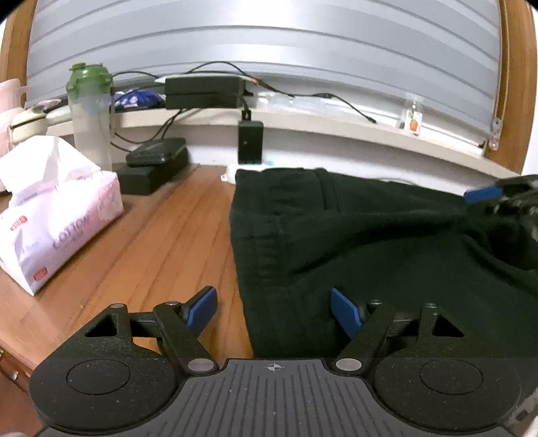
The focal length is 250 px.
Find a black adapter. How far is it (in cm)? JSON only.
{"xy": [251, 141], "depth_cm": 36.8}
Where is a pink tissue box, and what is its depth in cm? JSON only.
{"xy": [57, 222], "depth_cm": 16.8}
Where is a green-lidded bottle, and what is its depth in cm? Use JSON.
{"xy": [91, 114], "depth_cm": 30.2}
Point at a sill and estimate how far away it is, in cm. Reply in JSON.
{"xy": [336, 131], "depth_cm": 39.5}
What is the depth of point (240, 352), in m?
0.15
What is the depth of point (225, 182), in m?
0.39
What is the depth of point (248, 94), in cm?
48.2
